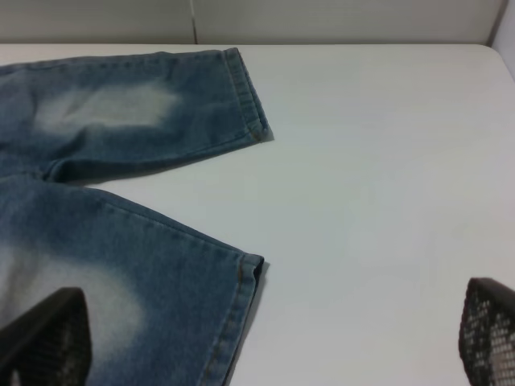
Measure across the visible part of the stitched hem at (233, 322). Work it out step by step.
True span ≈ 1.6 cm
Edges: (224, 319), (243, 326)
Apparent span = √((243 − 224)² + (326 − 319)²) = 20 px
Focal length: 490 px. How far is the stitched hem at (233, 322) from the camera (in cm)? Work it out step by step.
Depth = focal length × true span / apparent span = 490 × 1.6 / 20 = 39.2 cm
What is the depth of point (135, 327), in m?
0.39
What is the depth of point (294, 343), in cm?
38.1
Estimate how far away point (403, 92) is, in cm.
58.2
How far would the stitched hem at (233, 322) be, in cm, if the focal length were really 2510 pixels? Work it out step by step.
Depth = focal length × true span / apparent span = 2510 × 1.6 / 20 = 200.8 cm
